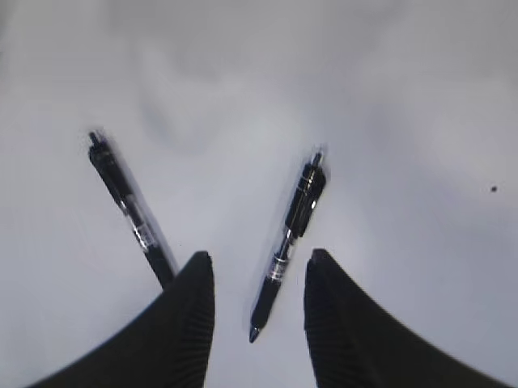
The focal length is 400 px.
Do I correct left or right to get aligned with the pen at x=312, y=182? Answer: right
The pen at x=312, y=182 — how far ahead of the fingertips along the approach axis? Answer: Close to 120 mm.
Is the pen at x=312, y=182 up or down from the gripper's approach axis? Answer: Move down.
